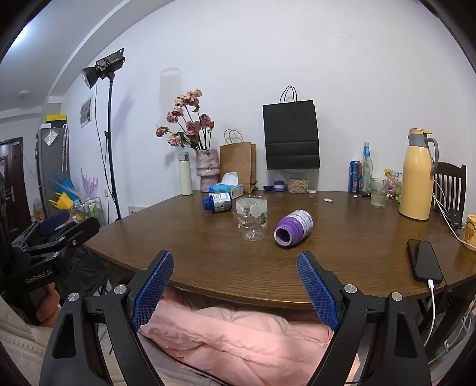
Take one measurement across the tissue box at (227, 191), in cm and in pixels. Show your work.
True size ~ 16.2 cm
Opposite edges: (208, 191), (243, 192)
Apparent size = sqrt((243 - 208)**2 + (192 - 191)**2) = 35 px
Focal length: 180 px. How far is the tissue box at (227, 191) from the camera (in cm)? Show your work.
Depth = focal length * true size / apparent size = 180 * 16.2 / 35 = 83.3 cm
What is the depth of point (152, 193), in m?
1.315
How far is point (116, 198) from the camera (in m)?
1.004
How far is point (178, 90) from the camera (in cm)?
102.0
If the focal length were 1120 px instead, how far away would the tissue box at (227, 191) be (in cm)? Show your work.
Depth = focal length * true size / apparent size = 1120 * 16.2 / 35 = 518.4 cm
